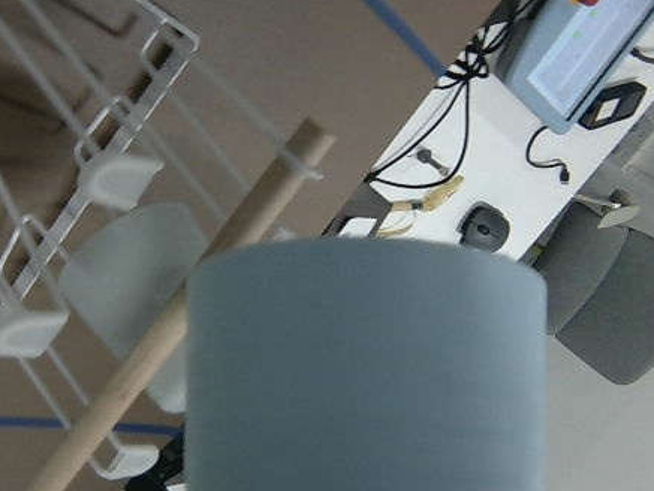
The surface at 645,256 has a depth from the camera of 195.5 centimeters.
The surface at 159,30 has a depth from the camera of 36.5 centimeters.
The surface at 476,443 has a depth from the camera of 11.1 centimeters.
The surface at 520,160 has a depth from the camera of 98.3 centimeters.
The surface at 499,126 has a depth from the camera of 88.2 centimeters.
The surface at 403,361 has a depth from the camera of 10.8 centimeters.
